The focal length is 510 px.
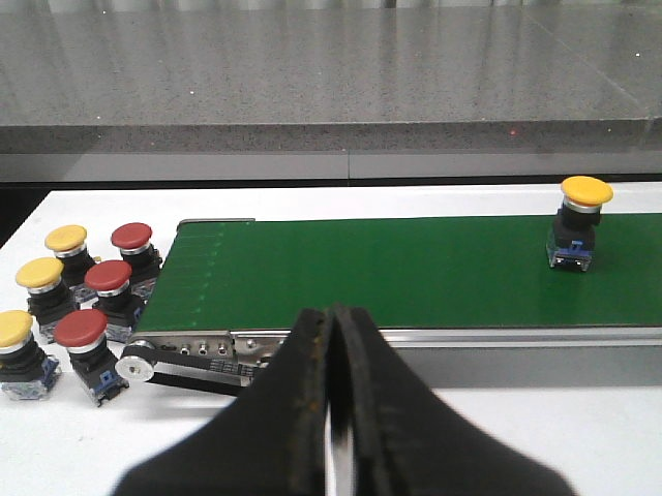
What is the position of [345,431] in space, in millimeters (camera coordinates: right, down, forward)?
(3, 43, 105)

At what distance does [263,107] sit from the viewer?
2.270 ft

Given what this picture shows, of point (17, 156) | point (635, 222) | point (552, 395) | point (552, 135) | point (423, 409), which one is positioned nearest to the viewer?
point (423, 409)

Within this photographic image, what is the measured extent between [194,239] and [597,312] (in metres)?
0.357

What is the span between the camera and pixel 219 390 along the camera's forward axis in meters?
0.399

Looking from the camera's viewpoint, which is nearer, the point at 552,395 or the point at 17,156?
the point at 552,395

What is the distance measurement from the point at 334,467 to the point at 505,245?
391 mm

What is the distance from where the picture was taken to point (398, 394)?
0.079 m

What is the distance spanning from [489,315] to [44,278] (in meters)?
0.377

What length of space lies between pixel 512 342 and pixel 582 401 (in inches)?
3.35

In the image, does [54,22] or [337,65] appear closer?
[337,65]

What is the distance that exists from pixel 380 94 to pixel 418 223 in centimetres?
28.5

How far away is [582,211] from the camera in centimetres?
43.0

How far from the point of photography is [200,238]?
1.624 ft

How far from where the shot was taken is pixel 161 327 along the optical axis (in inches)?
15.72

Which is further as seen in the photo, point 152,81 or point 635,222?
point 152,81

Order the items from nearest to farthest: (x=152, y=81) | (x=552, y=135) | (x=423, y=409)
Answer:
(x=423, y=409), (x=552, y=135), (x=152, y=81)

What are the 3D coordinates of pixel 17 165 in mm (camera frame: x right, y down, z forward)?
(-431, -81, 700)

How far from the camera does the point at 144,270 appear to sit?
0.508 m

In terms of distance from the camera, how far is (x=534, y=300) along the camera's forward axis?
411 millimetres

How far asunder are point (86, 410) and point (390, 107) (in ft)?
1.612

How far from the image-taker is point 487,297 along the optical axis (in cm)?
41.5

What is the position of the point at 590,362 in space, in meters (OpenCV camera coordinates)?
(0.226, 0.120, 0.448)
